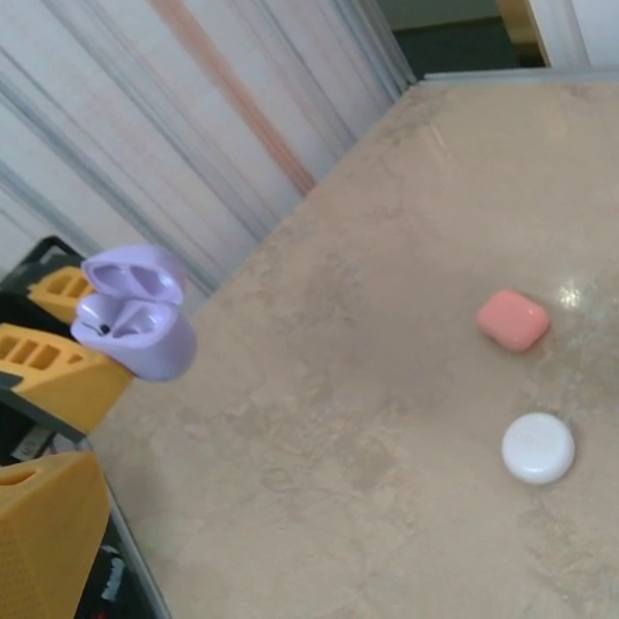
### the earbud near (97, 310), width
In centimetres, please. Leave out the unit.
1.5

